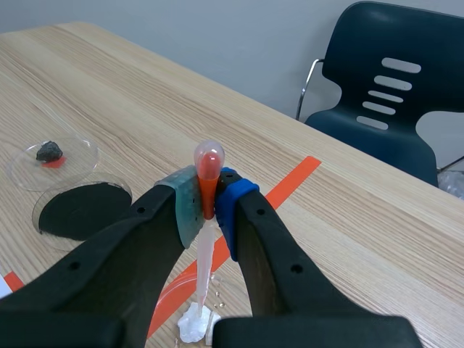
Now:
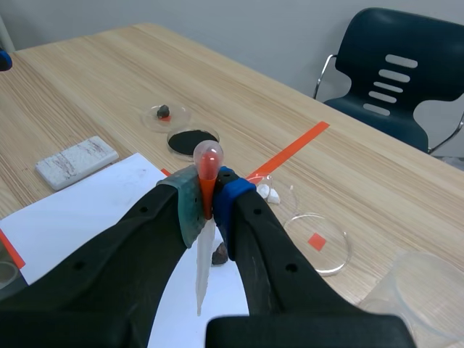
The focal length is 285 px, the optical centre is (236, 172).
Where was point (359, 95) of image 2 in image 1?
[351, 106]
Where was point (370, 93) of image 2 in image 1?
[364, 104]
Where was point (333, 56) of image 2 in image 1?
[320, 60]
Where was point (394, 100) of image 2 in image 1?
[393, 111]
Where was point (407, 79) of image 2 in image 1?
[409, 86]
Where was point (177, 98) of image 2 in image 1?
[86, 126]
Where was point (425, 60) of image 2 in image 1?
[429, 64]
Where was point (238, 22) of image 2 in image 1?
[204, 22]
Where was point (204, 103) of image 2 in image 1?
[126, 133]
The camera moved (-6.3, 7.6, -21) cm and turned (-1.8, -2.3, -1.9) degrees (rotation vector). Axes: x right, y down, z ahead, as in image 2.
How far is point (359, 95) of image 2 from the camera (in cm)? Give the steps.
Same point in image 1: (351, 106)
Lens distortion: small
Corrected for the turn = (351, 106) rotated by (1.8, 2.3, 1.9) degrees = (368, 99)
Parallax in x = 368 - 359 = 9 px, too small to triangulate
Estimated depth ≈ 117.9 cm
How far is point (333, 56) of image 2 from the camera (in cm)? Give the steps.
Same point in image 1: (320, 60)
Lens distortion: small
Corrected for the turn = (320, 60) rotated by (1.8, 2.3, 1.9) degrees = (338, 51)
Parallax in x = 338 - 333 = 5 px, too small to triangulate
Estimated depth ≈ 110.0 cm
